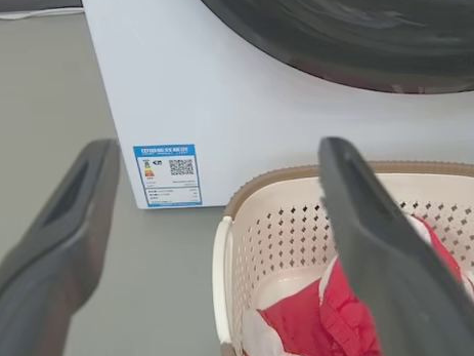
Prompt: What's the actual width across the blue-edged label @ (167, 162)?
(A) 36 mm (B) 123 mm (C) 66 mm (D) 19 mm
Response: C

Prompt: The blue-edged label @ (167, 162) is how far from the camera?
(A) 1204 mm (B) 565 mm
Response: B

